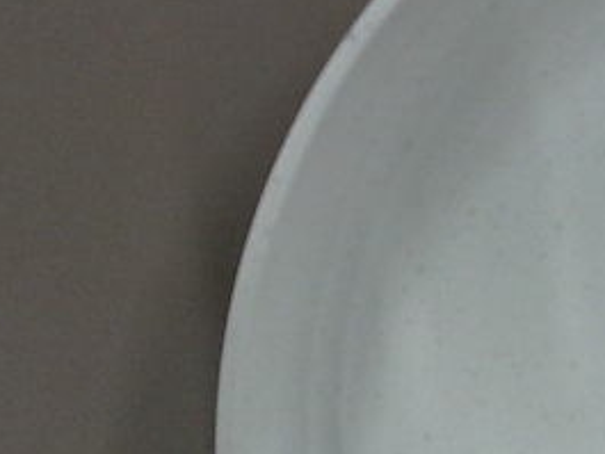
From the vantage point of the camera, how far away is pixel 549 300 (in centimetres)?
17.1

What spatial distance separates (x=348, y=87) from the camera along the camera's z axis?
0.147 m

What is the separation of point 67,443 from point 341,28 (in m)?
0.080

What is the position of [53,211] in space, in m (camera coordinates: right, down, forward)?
(-0.039, -0.003, 0.170)

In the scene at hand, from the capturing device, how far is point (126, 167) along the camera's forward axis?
6.68 inches

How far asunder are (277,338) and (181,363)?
26mm

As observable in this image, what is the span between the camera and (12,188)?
16.9 centimetres

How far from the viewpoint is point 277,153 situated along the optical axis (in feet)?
0.560

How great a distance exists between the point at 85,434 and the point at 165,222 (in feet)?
0.119

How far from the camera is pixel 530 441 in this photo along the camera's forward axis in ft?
0.565

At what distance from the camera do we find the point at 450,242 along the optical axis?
0.169 meters

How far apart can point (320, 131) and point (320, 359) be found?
1.42 inches

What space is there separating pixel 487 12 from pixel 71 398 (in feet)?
0.291

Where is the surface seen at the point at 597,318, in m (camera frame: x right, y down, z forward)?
(0.048, 0.015, 0.171)

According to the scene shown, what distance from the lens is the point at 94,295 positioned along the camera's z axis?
17.1cm

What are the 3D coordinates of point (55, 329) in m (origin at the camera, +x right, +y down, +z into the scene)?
(-0.039, 0.016, 0.171)

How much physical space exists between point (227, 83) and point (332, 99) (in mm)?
29

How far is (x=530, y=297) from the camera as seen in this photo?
0.171m
